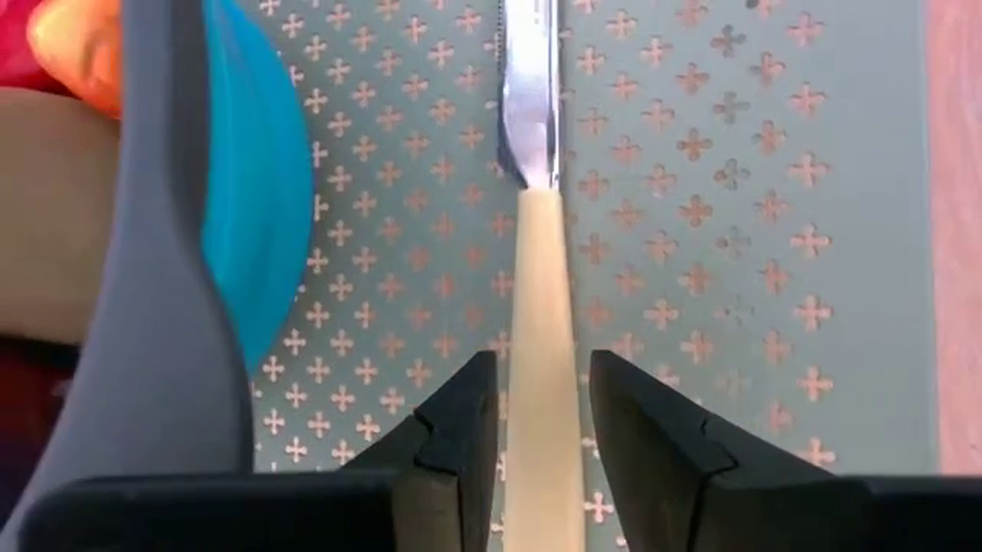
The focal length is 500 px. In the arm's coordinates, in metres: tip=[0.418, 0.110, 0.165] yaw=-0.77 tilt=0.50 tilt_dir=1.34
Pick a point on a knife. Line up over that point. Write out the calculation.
Knife: pixel (543, 457)
Going straight down, the gripper lands at: (543, 366)
Gap right in the image ≈ 0.000 m
Gap up in the image ≈ -0.021 m
Image right, in the arm's axes = (cos(yaw), sin(yaw)) = (cos(-0.77), sin(-0.77)) = (0.718, -0.696)
Image up, in the arm's axes = (-sin(yaw), cos(yaw)) = (0.696, 0.718)
Move = gap right × image right + gap up × image up = 0.000 × (0.718, -0.696) + (-0.021) × (0.696, 0.718) = (-0.015, -0.015) m
Target = tip + move = (0.418, 0.110) + (-0.015, -0.015) = (0.403, 0.095) m
Distance to move = √((-0.015)² + (-0.015)²) = 0.021 m
Lined up before the move (within 0.02 m)? 0.021 ≥ 0.02, so no
